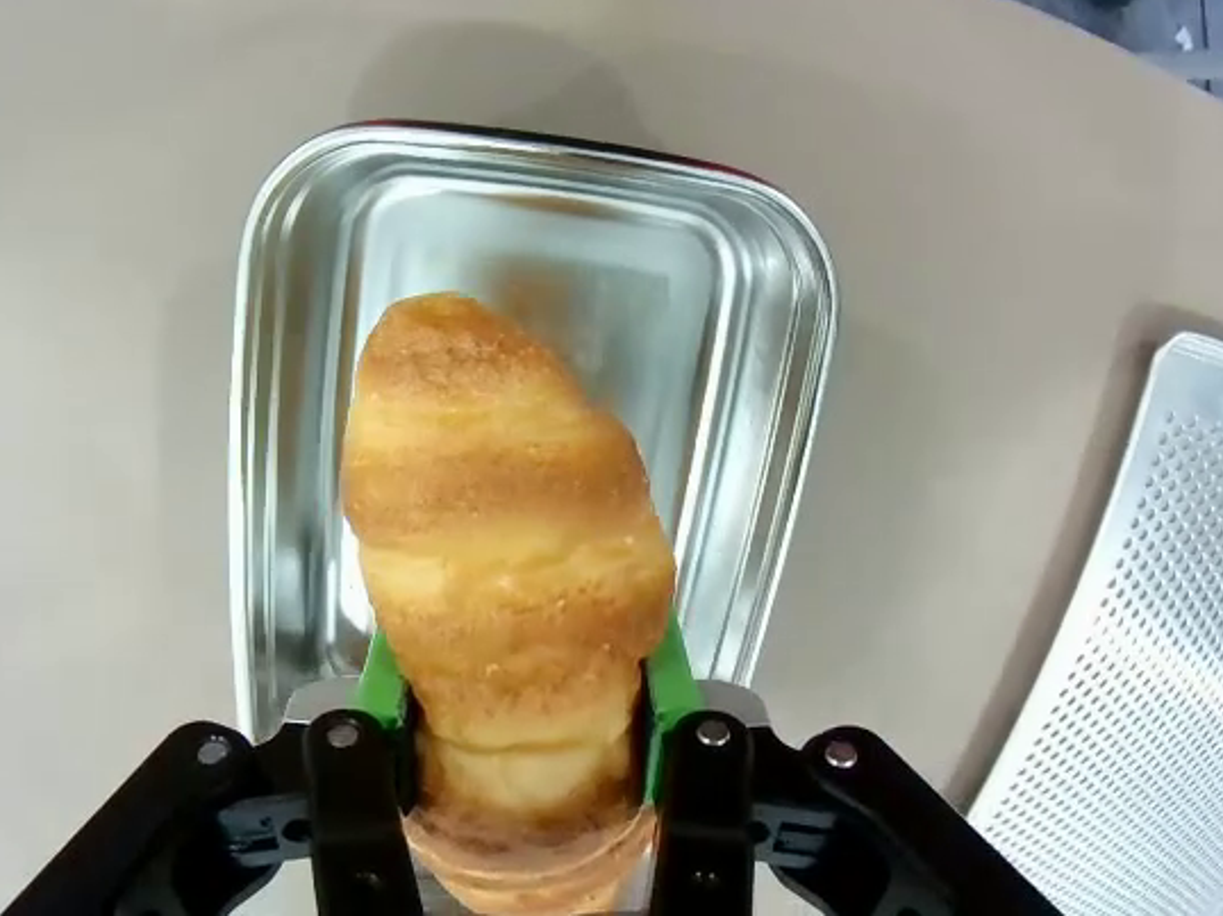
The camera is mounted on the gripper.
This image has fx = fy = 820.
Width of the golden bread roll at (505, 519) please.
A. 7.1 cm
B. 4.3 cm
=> B
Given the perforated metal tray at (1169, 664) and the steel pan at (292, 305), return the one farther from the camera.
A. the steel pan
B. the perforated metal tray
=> B
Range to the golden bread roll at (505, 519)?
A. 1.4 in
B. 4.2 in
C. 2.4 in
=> B
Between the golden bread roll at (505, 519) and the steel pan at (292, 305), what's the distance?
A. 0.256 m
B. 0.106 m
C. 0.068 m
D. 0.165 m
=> B
